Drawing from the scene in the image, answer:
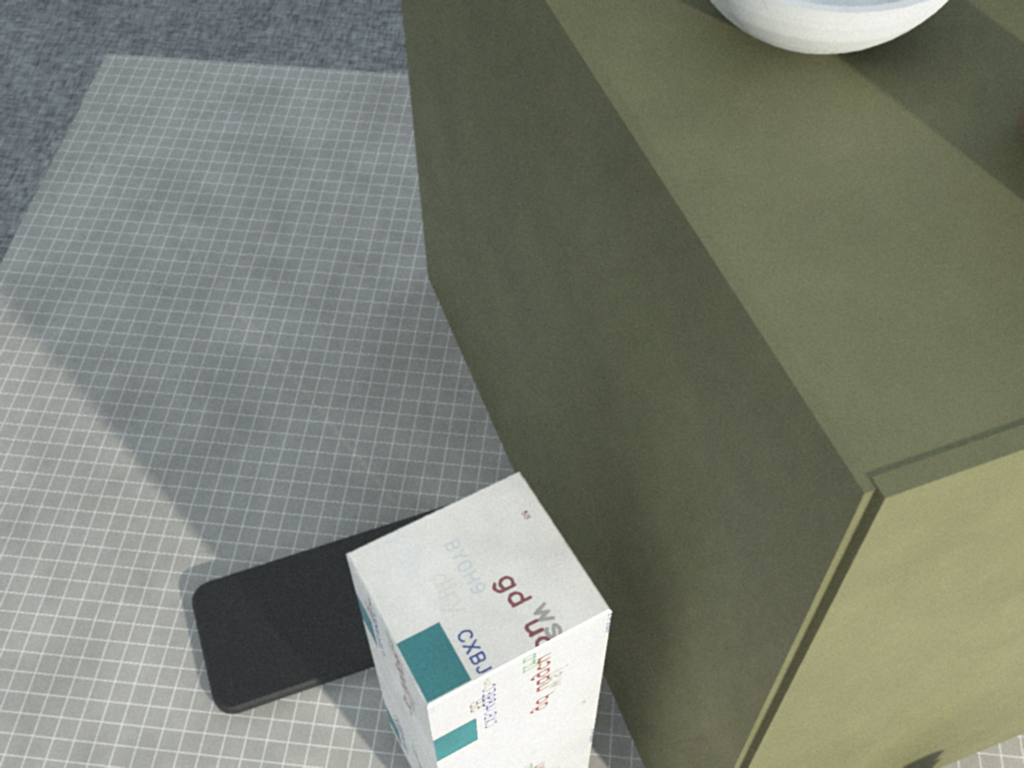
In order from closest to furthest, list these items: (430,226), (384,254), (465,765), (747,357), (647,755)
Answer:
1. (747,357)
2. (465,765)
3. (647,755)
4. (430,226)
5. (384,254)

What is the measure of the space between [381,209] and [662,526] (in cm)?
44.2

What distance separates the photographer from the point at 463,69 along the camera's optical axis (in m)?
0.509

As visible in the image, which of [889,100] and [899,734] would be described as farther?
[899,734]

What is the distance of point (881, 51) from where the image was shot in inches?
14.21

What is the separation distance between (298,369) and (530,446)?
18.7cm

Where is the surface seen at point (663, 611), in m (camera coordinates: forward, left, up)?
(0.456, -0.061, -0.091)

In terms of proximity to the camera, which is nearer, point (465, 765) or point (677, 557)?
point (677, 557)

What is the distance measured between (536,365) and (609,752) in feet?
0.660

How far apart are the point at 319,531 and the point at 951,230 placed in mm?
427

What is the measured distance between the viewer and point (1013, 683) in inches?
18.74

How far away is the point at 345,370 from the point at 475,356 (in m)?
0.090

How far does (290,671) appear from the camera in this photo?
1.945 feet

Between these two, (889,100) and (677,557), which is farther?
(677,557)

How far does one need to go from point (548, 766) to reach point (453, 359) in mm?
281

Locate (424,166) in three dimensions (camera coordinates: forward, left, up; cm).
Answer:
(66.2, 5.1, 12.6)

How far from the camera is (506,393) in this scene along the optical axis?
0.628 metres

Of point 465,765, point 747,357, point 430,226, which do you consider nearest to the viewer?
point 747,357

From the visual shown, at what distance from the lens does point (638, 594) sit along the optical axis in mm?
485

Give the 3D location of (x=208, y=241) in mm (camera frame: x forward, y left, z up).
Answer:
(785, 209, 98)

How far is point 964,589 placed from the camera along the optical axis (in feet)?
1.129

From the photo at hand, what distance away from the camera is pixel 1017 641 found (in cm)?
42.1

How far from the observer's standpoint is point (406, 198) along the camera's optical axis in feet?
2.652
